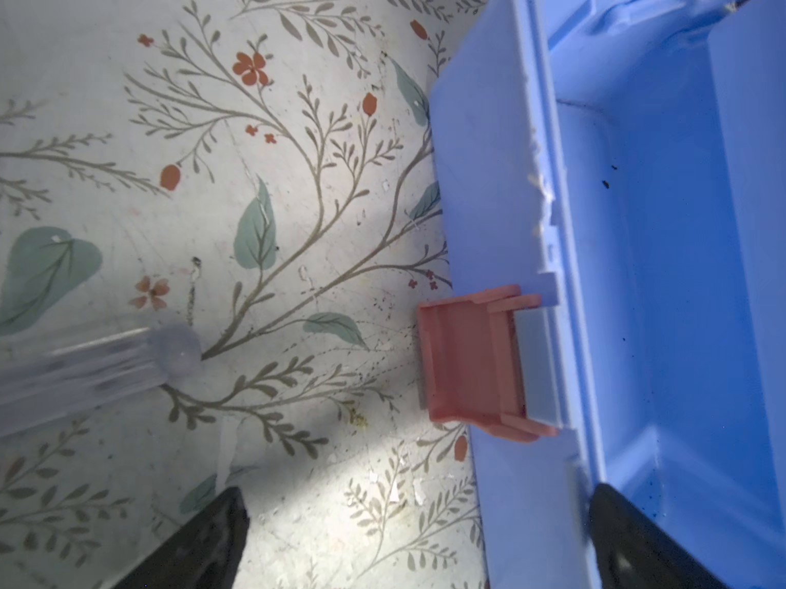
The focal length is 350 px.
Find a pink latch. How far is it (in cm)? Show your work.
Location: (478, 366)
Edge pixels: (476, 293), (494, 435)
Size in the image = √((494 - 476)² + (435 - 293)²) = 143 px
Physical size ≈ 4.4 cm
Distance = focal length · physical size / size in the image = 350 · 4.4 / 143 = 10.8 cm
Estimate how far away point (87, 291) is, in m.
0.107
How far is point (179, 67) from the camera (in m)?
0.123
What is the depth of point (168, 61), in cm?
12.2
